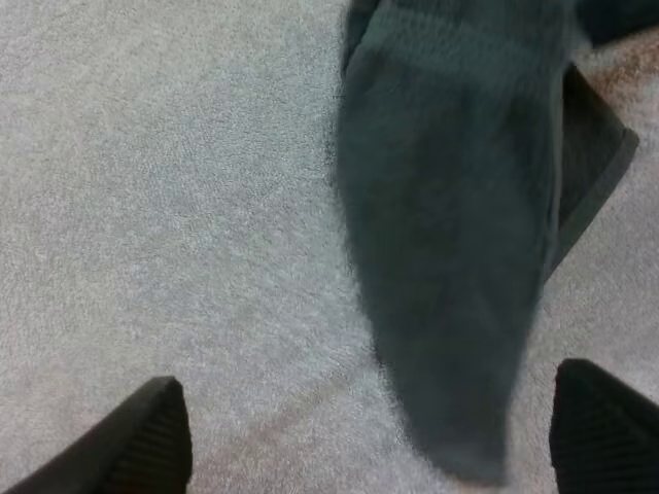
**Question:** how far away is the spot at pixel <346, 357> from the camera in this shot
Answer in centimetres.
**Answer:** 34.5 cm

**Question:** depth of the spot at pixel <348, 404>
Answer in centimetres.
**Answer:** 33.6 cm

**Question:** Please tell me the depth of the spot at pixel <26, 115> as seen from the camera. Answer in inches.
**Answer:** 15.1 in

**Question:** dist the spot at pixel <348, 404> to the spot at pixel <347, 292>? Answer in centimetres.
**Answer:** 6.2 cm

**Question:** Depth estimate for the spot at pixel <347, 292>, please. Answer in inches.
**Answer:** 14.0 in

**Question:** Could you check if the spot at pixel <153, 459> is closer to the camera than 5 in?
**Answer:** Yes

